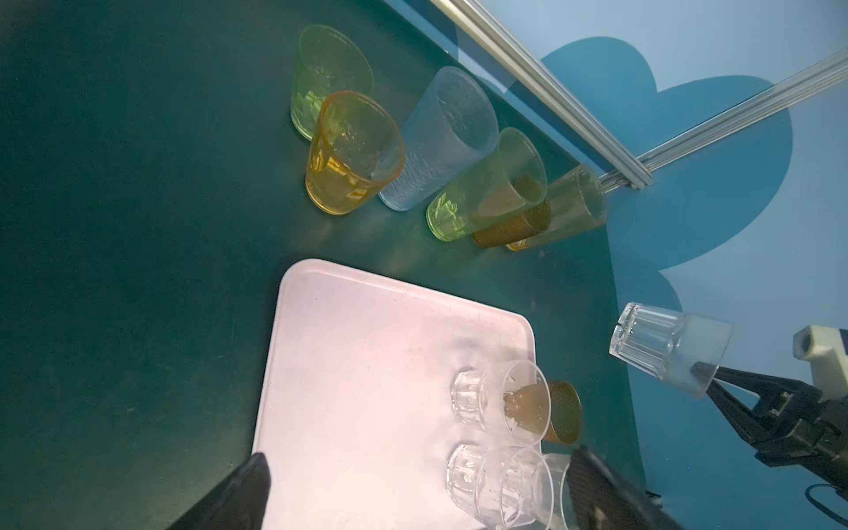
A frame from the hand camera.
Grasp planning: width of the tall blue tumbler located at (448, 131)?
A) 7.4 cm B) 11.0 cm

A)

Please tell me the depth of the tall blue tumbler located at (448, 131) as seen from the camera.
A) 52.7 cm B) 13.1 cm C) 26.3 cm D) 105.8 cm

C)

